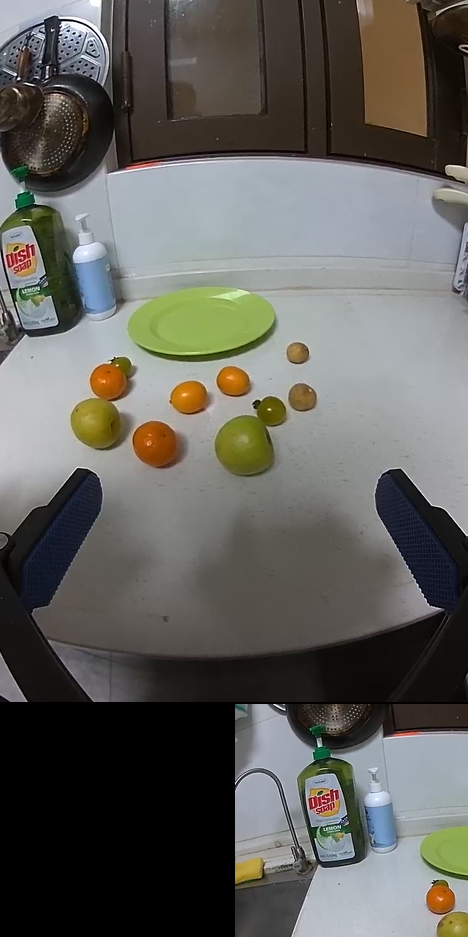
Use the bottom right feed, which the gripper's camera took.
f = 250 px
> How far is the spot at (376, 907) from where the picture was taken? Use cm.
37.3
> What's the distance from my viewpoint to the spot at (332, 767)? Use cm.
46.9
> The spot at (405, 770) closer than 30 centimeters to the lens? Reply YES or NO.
NO
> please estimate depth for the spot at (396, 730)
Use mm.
610
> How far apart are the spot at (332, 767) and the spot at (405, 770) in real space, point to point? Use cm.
19.3
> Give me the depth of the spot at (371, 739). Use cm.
55.8
